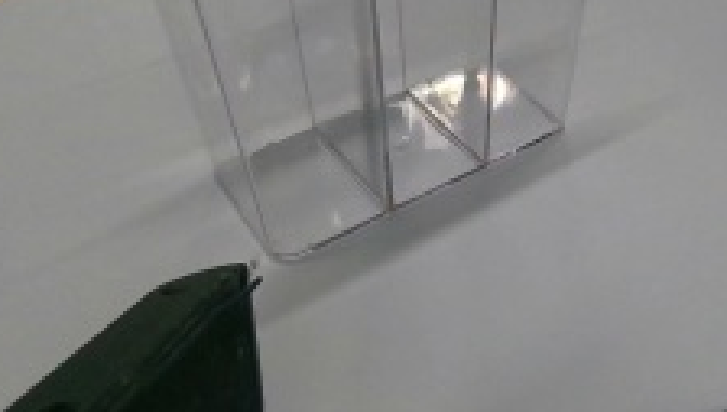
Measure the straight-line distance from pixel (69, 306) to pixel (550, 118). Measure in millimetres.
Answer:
Approx. 178 mm.
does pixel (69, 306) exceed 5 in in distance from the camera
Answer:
Yes.
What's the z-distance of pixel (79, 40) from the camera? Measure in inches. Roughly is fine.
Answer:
Approx. 14 in.
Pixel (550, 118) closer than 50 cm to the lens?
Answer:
Yes.
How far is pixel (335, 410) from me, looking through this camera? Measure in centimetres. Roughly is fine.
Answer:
Approx. 20 cm.
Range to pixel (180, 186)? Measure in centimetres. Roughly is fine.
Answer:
Approx. 27 cm.
